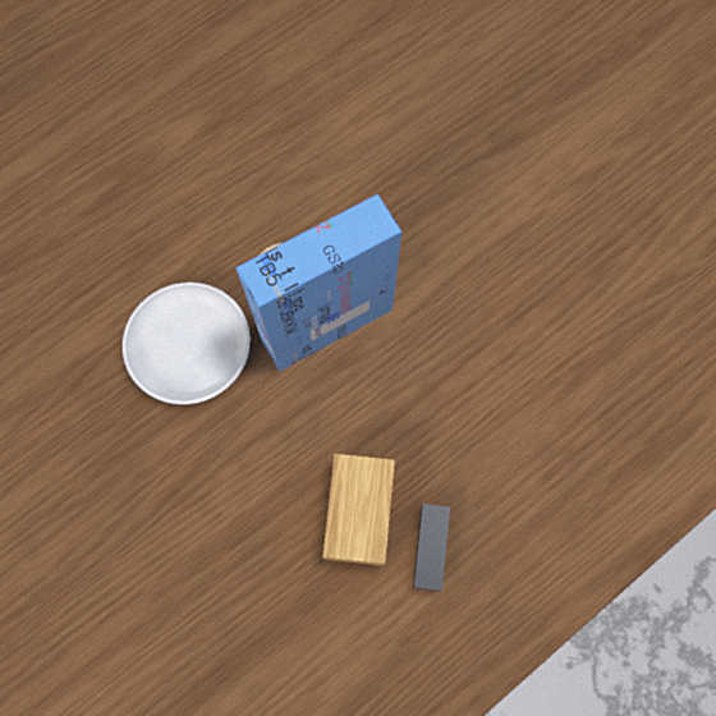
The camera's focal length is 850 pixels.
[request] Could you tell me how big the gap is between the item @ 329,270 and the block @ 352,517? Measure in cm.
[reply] 9
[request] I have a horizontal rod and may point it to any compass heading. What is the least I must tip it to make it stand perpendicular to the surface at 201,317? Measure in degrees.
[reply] 90
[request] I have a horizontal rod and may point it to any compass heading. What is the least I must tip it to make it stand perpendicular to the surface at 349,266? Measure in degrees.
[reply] 1
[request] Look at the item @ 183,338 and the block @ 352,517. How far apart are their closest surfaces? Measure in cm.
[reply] 11
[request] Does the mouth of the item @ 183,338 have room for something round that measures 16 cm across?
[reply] no
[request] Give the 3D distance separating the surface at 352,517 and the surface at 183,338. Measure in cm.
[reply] 22
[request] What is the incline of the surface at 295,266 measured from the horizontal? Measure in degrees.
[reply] 0
